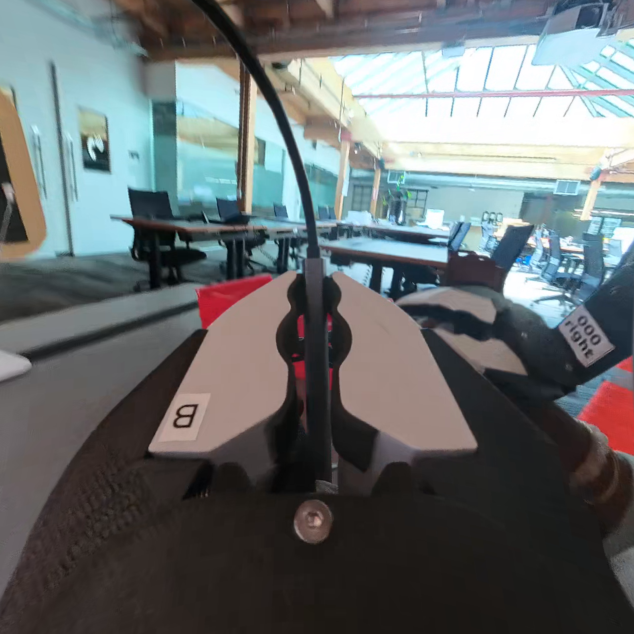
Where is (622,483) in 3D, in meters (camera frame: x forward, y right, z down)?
(0.274, 0.251, 0.135)

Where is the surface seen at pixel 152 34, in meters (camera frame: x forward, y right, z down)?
(4.508, -2.412, -4.151)

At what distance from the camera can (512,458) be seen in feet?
0.212

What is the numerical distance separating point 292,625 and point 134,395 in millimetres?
60

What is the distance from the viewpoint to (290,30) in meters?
3.878

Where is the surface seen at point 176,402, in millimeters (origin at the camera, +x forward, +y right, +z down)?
(78, -33, 20)

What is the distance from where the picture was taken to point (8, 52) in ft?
11.164

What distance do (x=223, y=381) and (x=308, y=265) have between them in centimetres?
5.9

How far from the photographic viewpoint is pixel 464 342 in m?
0.217

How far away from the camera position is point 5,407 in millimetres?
365

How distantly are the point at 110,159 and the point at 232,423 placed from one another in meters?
6.012

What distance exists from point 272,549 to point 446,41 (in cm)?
479.2

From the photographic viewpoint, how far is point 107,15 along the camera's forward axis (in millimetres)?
4036

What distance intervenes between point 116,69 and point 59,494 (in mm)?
6356

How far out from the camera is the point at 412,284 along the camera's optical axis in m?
3.358

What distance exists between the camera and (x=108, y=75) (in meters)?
4.378

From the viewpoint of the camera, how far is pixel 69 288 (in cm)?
309.2

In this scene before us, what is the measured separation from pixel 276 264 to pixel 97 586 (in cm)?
478.7
